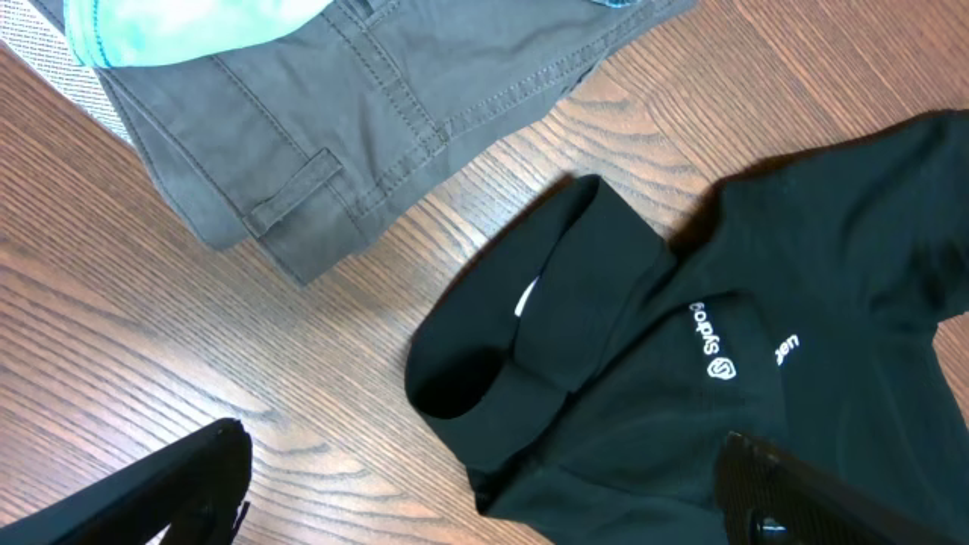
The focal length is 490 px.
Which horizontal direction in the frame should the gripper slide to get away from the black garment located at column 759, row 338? Left
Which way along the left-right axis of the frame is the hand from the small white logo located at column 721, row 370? Left
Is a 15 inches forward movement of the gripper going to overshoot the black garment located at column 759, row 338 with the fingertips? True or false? True
